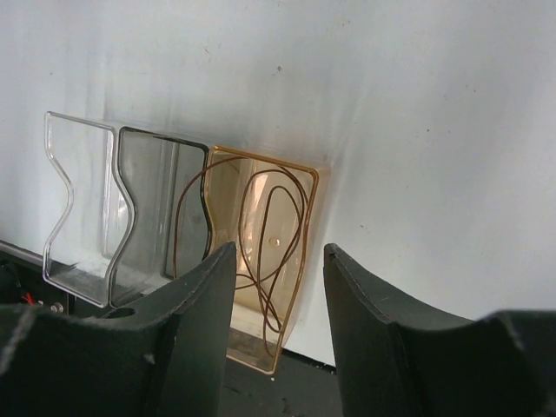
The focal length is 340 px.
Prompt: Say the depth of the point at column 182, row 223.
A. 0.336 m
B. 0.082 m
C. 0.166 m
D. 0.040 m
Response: A

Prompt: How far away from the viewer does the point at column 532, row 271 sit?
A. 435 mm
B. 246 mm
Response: B

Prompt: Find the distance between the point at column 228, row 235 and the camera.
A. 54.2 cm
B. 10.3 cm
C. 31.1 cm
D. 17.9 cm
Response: C

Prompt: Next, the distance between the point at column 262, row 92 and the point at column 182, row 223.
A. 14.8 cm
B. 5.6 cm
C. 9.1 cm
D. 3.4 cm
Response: A

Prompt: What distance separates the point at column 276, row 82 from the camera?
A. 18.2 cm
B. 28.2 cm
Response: B

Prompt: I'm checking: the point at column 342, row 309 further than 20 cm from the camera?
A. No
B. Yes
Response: A

